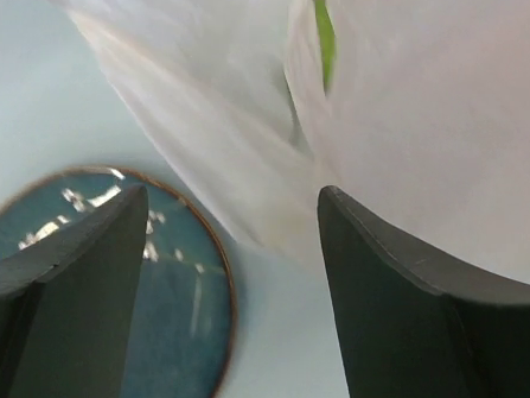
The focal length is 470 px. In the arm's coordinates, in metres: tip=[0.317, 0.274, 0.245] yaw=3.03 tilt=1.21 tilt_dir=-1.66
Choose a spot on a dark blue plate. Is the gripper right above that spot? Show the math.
Dark blue plate: at (176, 298)
Where the gripper would land: (250, 248)
Gap right in the image ≈ -0.056 m
Gap up in the image ≈ -0.037 m
Image right, in the arm's axes = (cos(yaw), sin(yaw)) = (cos(3.03), sin(3.03)) = (-0.994, 0.111)
Image up, in the arm's axes = (-sin(yaw), cos(yaw)) = (-0.111, -0.994)
Move = gap right · image right + gap up · image up = -0.056 · (-0.994, 0.111) + (-0.037) · (-0.111, -0.994) = (0.060, 0.031) m
New position = tip + move = (0.317, 0.274) + (0.060, 0.031) = (0.377, 0.305) m
Length of the move = √(0.060² + 0.031²) = 0.068 m
Lined up (within 0.02 m)? 0.068 ≥ 0.02, so no
